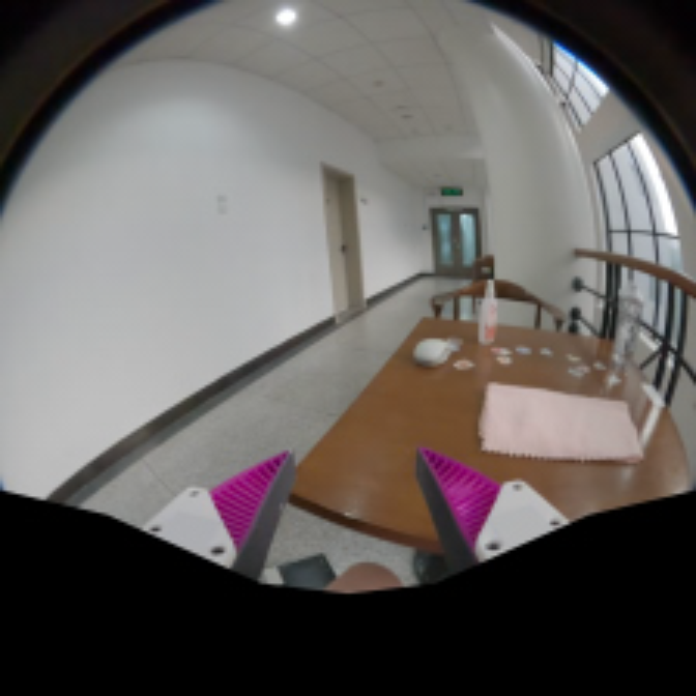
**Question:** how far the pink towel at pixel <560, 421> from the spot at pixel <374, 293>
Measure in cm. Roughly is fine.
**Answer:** About 421 centimeters.

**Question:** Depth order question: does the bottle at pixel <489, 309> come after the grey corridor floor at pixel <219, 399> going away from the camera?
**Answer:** No.

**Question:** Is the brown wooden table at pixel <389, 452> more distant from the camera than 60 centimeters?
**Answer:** No.

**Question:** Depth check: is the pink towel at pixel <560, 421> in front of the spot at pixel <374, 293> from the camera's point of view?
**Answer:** Yes.

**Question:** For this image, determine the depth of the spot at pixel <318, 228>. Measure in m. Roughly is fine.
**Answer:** About 2.96 meters.

